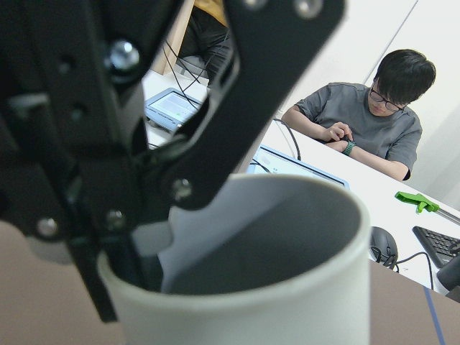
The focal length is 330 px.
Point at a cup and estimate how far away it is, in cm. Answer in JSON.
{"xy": [266, 266], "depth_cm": 14.9}
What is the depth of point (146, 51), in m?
0.076
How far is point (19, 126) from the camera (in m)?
0.083
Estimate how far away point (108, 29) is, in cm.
7.3
